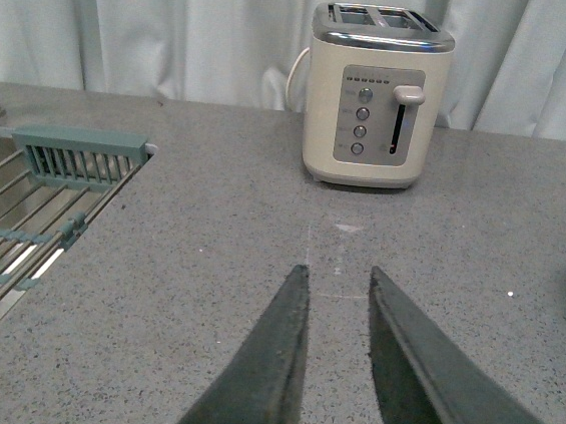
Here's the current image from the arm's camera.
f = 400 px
Query: Is the strip of image to the left of the dish rack at 48,188 wider than the strip to its right?
Result: no
Query: Starting from the centre of the picture, which direction leads away from the dish rack at 48,188, left or right?
Result: right
Query: Within the frame, could more equal-width items be lined up side by side to the left of the toaster than to its right?
Result: yes
Query: In a left-right mirrored copy of this photo, which side shows the toaster, left or right?
Result: left
